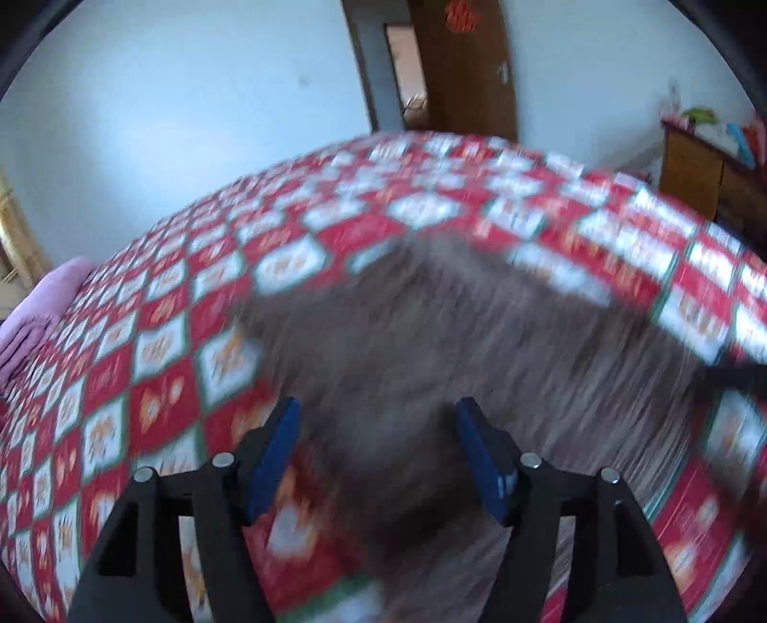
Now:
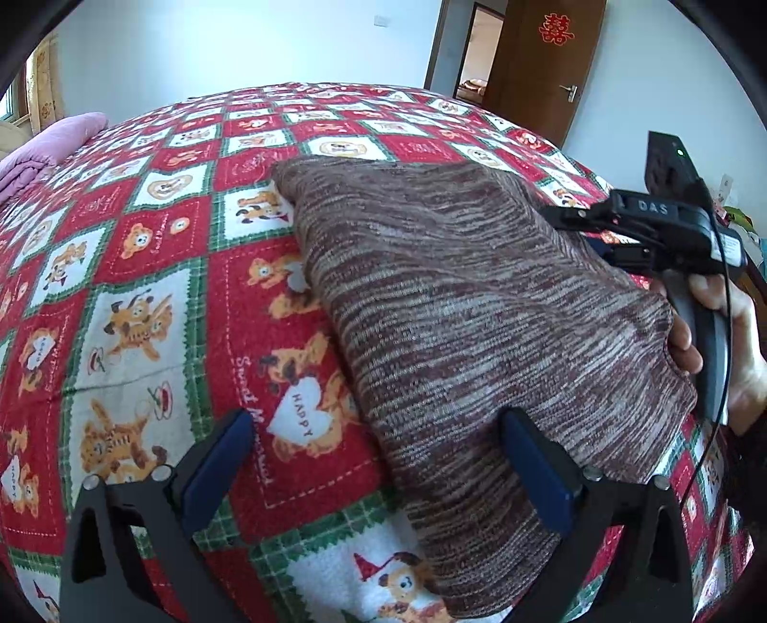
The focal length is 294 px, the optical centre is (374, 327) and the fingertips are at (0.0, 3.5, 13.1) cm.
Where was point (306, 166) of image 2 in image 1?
[257, 306]
